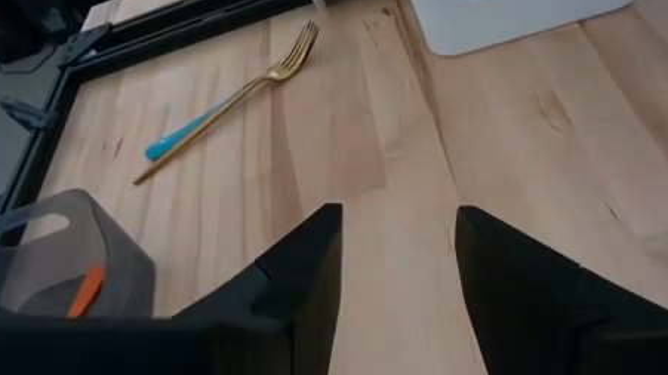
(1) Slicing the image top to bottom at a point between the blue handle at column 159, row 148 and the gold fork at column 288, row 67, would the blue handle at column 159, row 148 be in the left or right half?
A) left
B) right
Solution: A
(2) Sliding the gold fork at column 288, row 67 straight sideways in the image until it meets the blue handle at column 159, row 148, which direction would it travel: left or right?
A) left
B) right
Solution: A
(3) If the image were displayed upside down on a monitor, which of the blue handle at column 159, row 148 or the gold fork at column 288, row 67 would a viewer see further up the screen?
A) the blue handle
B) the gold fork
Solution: A
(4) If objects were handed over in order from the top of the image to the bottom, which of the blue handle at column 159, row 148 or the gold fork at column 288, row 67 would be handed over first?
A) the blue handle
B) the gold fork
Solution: B
